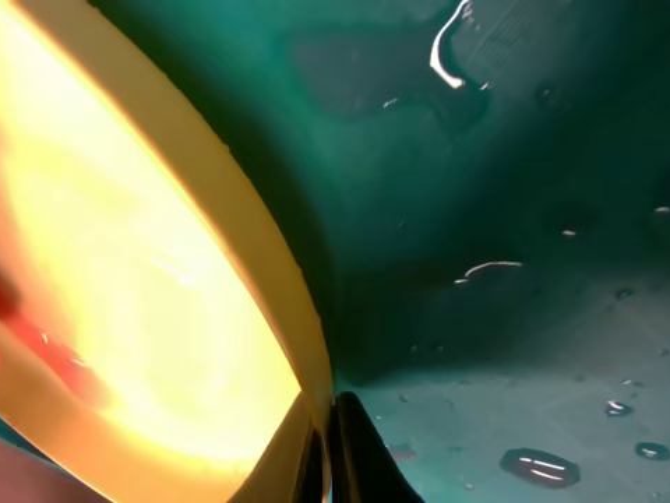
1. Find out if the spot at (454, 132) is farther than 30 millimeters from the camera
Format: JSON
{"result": true}
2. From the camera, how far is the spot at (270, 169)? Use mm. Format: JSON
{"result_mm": 80}
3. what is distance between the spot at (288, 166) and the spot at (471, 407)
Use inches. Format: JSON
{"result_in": 2}
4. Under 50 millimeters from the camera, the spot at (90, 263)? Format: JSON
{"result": false}
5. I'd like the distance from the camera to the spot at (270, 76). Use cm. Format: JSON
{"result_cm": 7}
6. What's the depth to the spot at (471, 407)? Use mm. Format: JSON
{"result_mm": 92}
